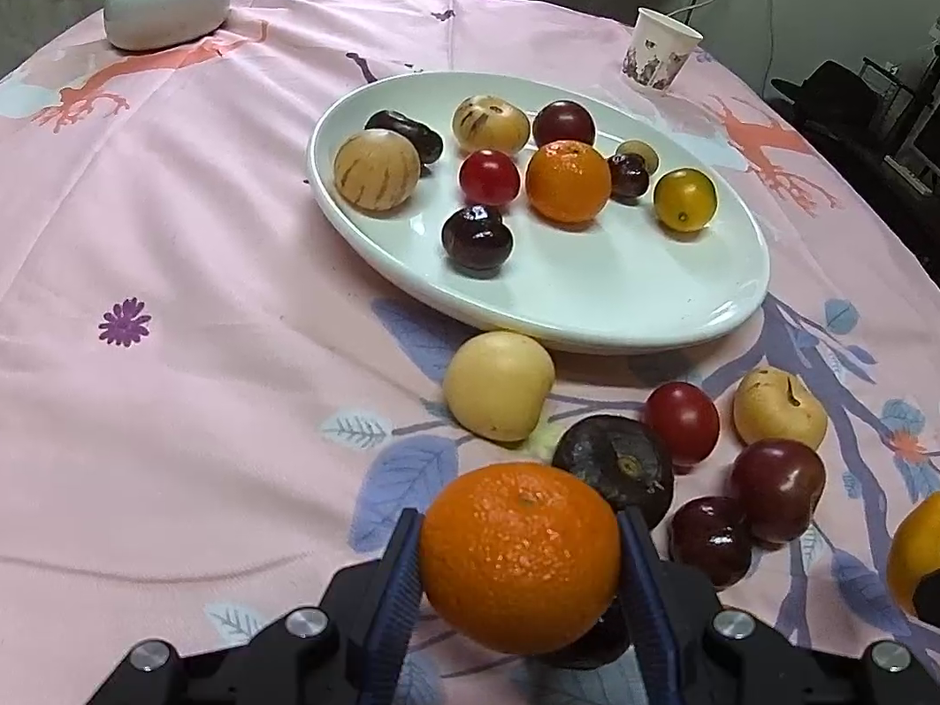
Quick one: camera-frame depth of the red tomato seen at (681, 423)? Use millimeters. 196 mm
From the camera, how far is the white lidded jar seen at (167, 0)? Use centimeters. 32.8 cm
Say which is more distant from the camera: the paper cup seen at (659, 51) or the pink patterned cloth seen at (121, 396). The paper cup
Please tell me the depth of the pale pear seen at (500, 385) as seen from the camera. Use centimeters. 18.1 cm
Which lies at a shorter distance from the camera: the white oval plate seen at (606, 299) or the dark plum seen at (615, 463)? The dark plum
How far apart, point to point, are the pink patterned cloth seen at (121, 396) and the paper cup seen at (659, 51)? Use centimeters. 53.7 cm
